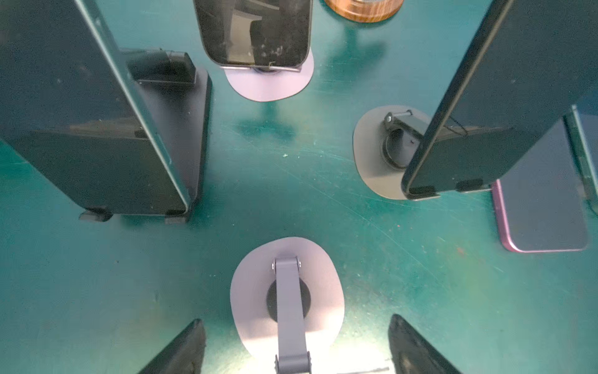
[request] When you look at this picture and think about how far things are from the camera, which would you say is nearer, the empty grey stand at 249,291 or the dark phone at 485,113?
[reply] Measured from the camera, the closer of the empty grey stand at 249,291 and the dark phone at 485,113 is the dark phone.
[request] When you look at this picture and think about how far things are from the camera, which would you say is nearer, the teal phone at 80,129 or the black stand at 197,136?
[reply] Measured from the camera, the closer of the teal phone at 80,129 and the black stand at 197,136 is the teal phone.
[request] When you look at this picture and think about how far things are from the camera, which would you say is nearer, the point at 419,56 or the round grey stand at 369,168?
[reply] Measured from the camera, the closer of the point at 419,56 and the round grey stand at 369,168 is the round grey stand at 369,168.
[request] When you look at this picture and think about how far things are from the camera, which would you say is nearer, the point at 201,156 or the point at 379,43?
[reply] Measured from the camera, the closer of the point at 201,156 and the point at 379,43 is the point at 201,156.
